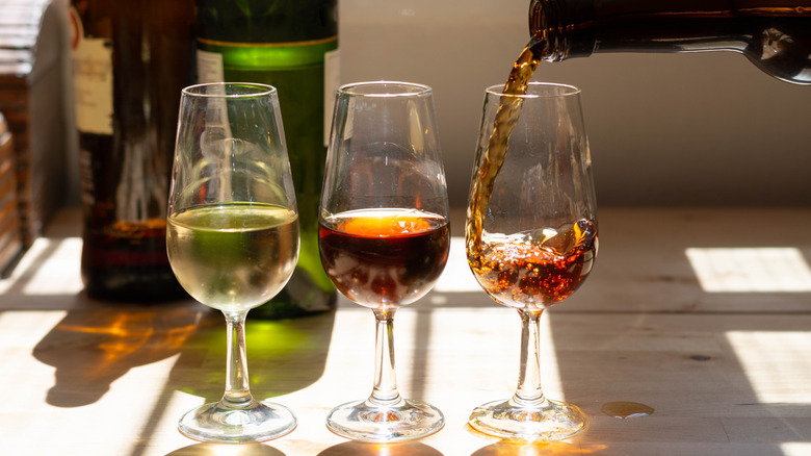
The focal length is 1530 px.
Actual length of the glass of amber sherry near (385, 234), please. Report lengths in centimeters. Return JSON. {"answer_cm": 15.7}
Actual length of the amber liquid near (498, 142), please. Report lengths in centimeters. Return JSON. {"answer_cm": 9.6}
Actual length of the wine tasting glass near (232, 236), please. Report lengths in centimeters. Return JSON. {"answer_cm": 15.6}
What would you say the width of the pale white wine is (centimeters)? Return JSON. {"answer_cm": 5.6}
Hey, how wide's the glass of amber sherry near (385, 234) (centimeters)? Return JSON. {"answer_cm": 5.6}
